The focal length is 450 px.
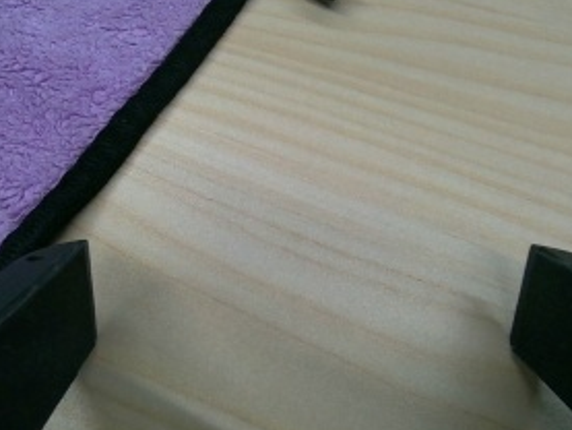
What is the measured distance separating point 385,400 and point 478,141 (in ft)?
0.24

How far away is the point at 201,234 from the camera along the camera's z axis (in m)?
0.11

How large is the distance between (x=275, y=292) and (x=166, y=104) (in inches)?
2.50

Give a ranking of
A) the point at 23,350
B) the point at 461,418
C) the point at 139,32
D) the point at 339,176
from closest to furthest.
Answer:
the point at 23,350, the point at 461,418, the point at 339,176, the point at 139,32

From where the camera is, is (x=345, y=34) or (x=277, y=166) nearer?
(x=277, y=166)

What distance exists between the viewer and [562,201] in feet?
0.39

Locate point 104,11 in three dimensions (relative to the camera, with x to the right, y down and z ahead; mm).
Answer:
(-60, -67, 144)

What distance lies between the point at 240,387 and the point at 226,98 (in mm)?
79

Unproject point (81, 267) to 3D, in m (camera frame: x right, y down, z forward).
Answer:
(-0.035, 0.009, 0.074)

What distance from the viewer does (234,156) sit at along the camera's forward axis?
0.391 ft

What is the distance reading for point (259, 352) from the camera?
0.10m

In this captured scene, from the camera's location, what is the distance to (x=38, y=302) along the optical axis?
0.06 meters

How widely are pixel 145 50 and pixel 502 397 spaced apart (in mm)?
132

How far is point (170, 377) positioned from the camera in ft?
0.30

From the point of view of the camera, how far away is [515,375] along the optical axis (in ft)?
0.32

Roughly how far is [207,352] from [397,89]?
91mm

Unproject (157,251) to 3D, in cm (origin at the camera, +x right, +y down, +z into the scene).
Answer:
(-3.1, 0.9, 10.5)

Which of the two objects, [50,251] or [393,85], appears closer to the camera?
[50,251]

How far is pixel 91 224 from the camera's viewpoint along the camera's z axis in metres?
0.11

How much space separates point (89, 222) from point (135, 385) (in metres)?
0.04

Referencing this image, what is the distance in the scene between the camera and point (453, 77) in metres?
0.14

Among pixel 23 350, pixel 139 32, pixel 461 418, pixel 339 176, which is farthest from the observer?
pixel 139 32

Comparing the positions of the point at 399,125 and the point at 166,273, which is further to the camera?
the point at 399,125
